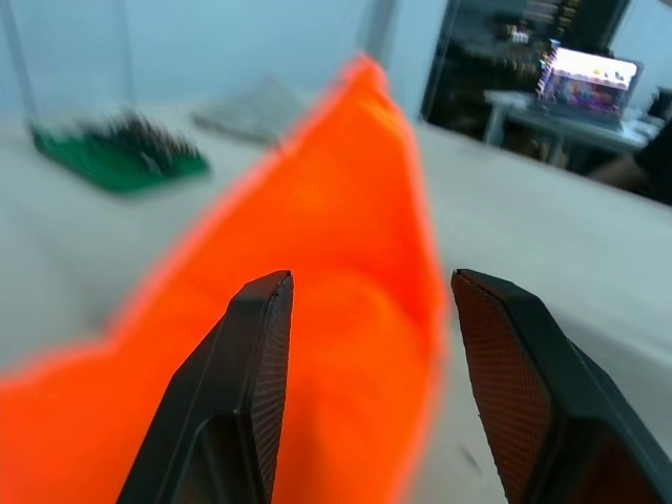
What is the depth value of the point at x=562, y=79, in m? about 1.338 m
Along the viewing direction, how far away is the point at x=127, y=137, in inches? about 16.4 in
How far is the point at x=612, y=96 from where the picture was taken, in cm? about 132.0 cm
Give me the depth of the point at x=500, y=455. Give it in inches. about 3.0 in
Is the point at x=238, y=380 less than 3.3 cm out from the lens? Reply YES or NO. NO
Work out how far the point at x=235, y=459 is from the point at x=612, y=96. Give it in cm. about 164.1 cm
